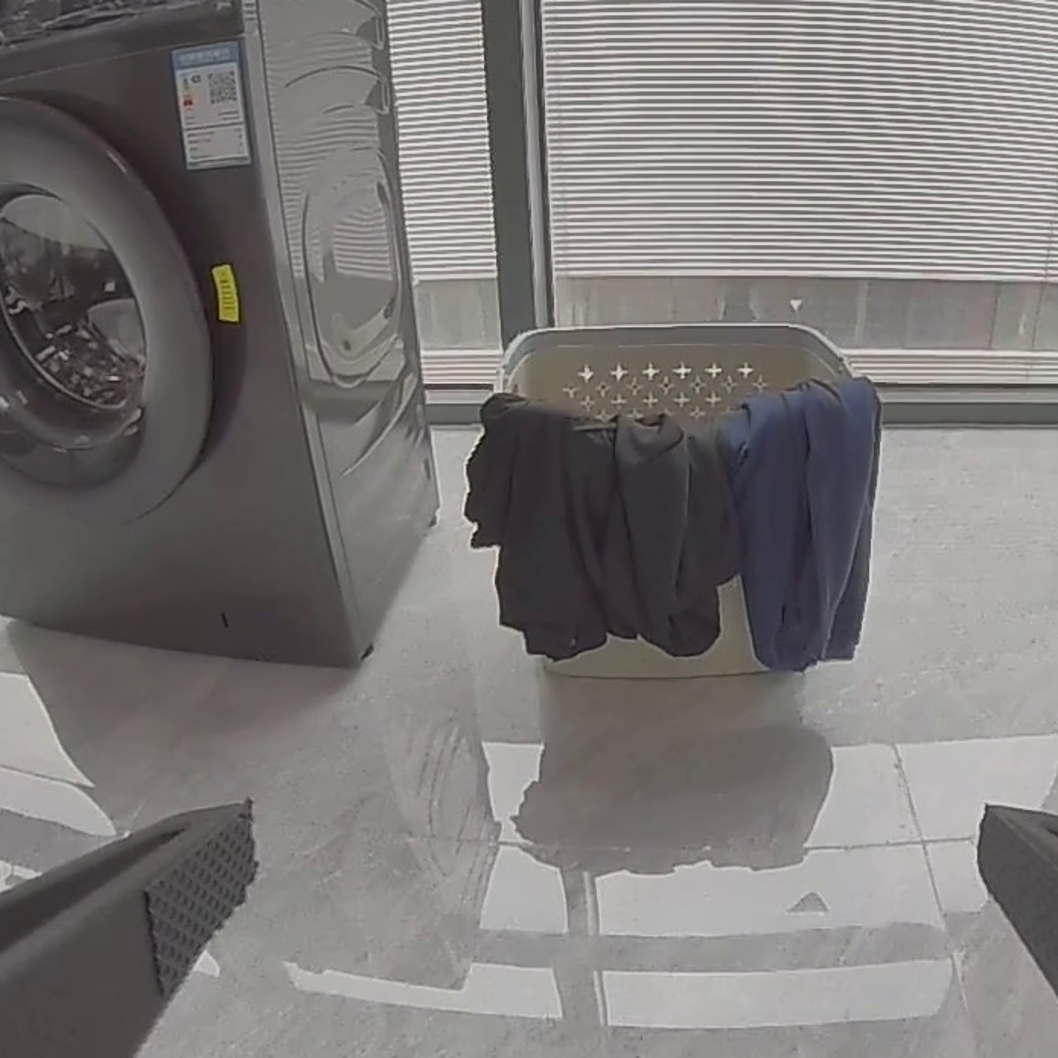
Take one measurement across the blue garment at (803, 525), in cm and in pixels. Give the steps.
Actual span: about 12.5 cm
Edges: (741, 535), (871, 516)
Apparent span = sqrt((871 - 741)^2 + (535 - 516)^2) = 131 px
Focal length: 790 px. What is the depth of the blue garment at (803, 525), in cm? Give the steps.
Distance = focal length * actual span / apparent span = 790 * 12.5 / 131 = 75.4 cm
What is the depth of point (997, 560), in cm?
107.2
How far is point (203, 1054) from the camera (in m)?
0.485
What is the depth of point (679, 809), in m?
0.728
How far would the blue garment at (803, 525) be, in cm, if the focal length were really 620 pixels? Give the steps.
Distance = focal length * actual span / apparent span = 620 * 12.5 / 131 = 59.2 cm
